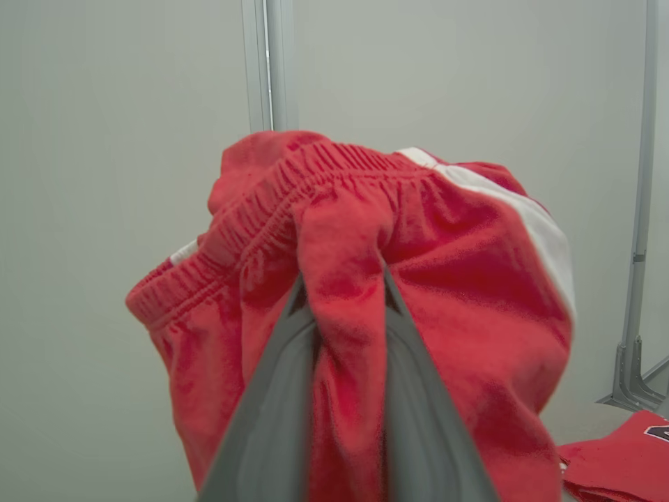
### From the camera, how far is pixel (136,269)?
about 436 millimeters

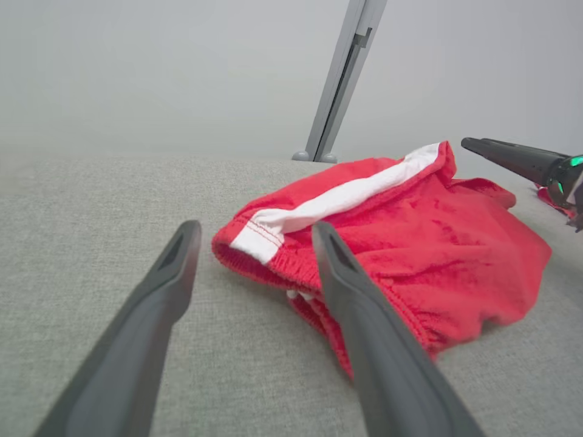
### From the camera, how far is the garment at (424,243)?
about 205 millimeters

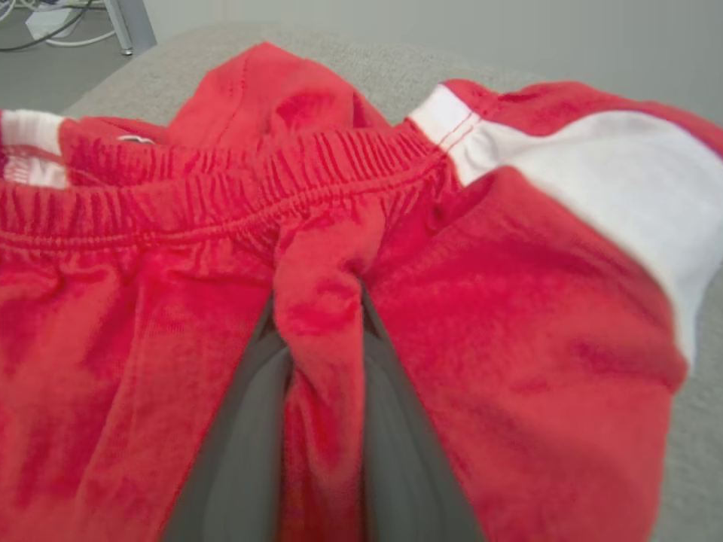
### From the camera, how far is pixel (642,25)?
about 380 millimeters

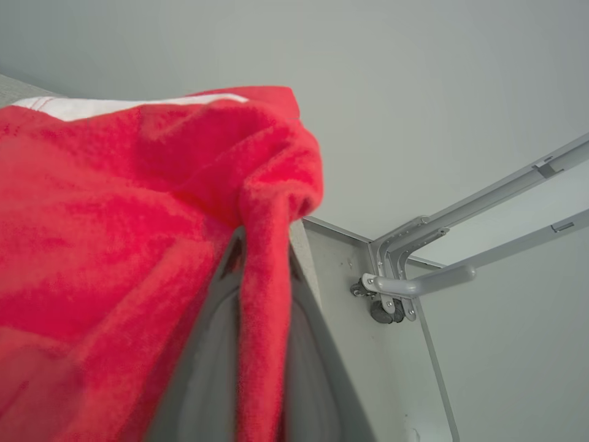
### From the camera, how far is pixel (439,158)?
about 684 millimeters

